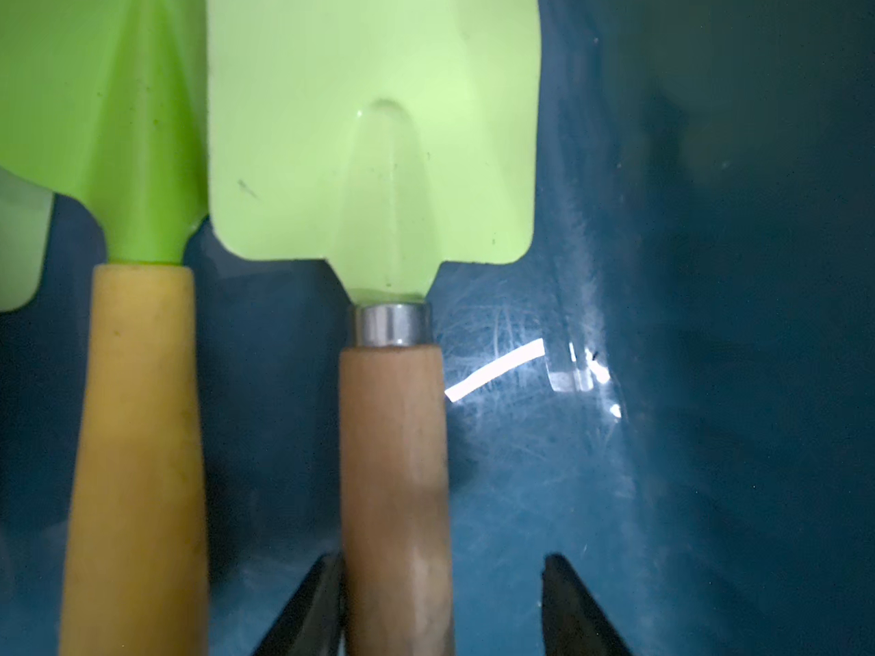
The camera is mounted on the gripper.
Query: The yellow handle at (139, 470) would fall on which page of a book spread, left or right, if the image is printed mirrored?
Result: right
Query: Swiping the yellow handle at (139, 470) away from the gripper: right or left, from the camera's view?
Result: left
